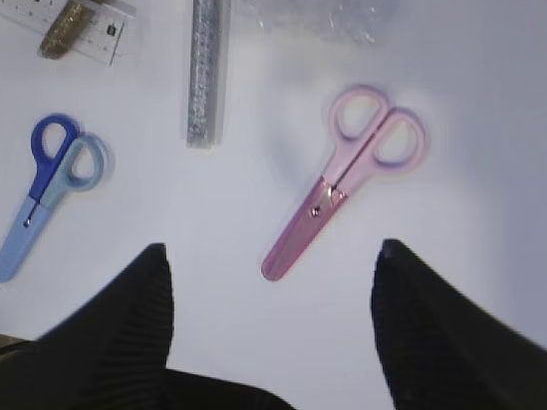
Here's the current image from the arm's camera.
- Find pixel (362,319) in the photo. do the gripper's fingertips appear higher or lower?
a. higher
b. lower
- a
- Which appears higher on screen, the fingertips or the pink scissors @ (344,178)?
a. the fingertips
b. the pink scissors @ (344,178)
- b
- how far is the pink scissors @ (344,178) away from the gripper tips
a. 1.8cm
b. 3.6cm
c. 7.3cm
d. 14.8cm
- d
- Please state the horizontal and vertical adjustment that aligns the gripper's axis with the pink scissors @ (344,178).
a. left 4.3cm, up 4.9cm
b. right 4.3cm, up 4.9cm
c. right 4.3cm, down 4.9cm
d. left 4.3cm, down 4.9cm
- c
